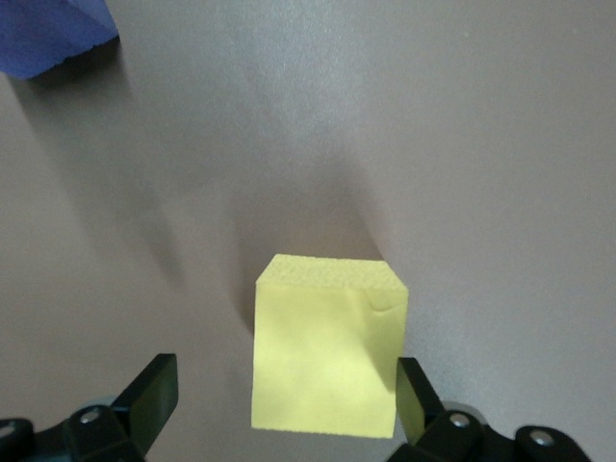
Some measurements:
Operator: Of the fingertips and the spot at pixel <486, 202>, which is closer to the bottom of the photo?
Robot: the fingertips
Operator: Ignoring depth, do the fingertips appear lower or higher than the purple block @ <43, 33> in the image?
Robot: lower
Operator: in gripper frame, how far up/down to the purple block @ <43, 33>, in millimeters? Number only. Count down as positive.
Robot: -153
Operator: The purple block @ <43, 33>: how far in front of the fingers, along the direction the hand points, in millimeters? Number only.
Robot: 18
